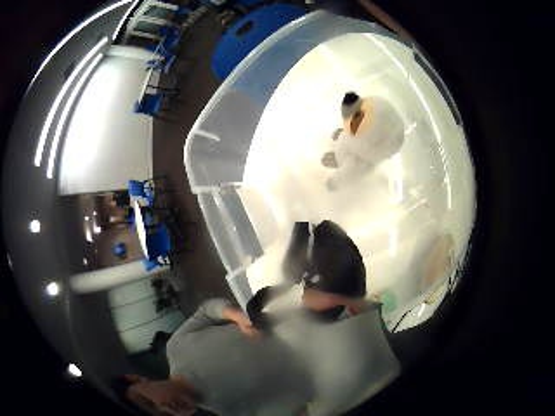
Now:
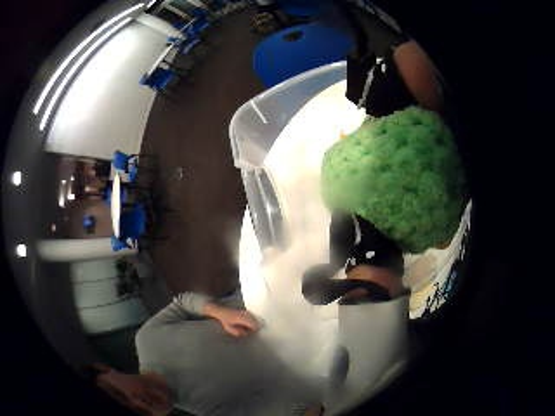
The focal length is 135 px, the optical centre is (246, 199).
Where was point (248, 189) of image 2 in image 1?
[207, 214]
